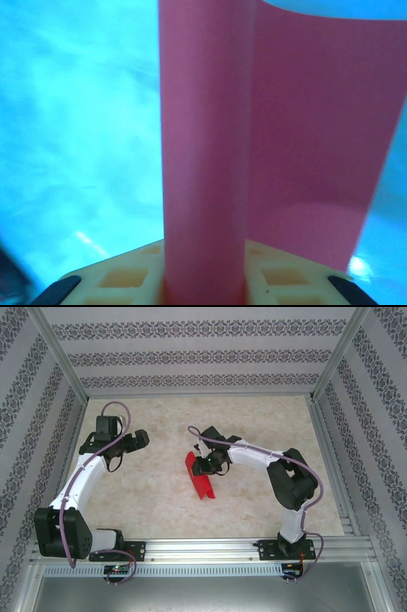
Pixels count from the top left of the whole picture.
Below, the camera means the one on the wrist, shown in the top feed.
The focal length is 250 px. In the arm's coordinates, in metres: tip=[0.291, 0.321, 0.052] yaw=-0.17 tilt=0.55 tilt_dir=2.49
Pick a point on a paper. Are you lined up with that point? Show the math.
Paper: pixel (203, 146)
Spot straight below the gripper: (244, 207)
Offset right in the picture ≈ 0.014 m (measured parallel to the ground, though from here the point appears left of the landing spot)
Offset up in the picture ≈ 0.045 m
Picture right, in the arm's axes = (cos(yaw), sin(yaw)) = (cos(-0.17), sin(-0.17)) = (0.986, -0.169)
Picture up, in the arm's axes = (-sin(yaw), cos(yaw)) = (0.169, 0.986)
Move = offset right × picture right + offset up × picture up = 0.014 × (0.986, -0.169) + 0.045 × (0.169, 0.986) = (0.021, 0.042) m
Goal = tip + move = (0.291, 0.321) + (0.021, 0.042) = (0.312, 0.363) m
Distance to move = √(0.021² + 0.042²) = 0.047 m
Lined up (within 0.02 m)? 0.047 ≥ 0.02, so no
